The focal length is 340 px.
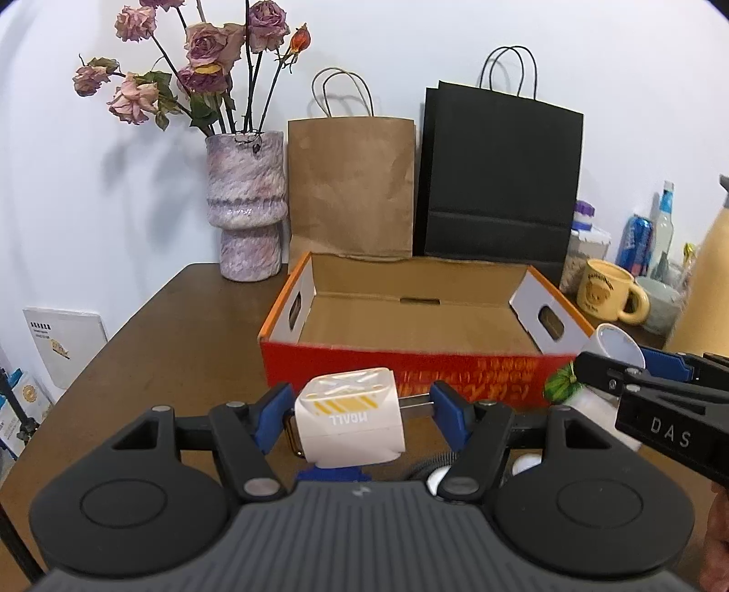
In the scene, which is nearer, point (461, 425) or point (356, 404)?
point (461, 425)

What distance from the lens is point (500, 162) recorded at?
1.488 ft

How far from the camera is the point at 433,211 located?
48.9 cm

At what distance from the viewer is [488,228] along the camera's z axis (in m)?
0.498

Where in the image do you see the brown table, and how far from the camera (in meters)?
(182, 342), 0.382 meters

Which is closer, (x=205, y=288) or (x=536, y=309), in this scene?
(x=536, y=309)

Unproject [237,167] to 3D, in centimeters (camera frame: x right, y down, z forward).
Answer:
(-18.3, -19.8, 44.4)

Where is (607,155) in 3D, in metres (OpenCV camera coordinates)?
(0.517, -0.314, 0.529)

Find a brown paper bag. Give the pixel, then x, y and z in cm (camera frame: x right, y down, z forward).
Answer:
(351, 182), at (-1.8, -19.2, 51.7)

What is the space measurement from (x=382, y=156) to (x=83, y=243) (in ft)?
2.419

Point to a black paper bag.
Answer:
(501, 182)

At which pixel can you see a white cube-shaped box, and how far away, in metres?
(349, 415), 0.123 metres

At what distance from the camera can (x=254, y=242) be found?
1.702 feet

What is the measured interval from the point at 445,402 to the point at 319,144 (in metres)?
0.493

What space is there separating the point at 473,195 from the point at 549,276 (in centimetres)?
20.2

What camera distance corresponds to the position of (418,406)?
0.134 meters

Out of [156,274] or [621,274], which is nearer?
[621,274]

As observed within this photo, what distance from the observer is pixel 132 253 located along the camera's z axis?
0.637 metres

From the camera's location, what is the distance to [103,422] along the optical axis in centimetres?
24.7

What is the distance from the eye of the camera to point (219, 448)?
0.073 metres

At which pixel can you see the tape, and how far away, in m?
[618,344], 0.177 m

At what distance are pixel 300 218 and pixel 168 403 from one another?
37.4cm
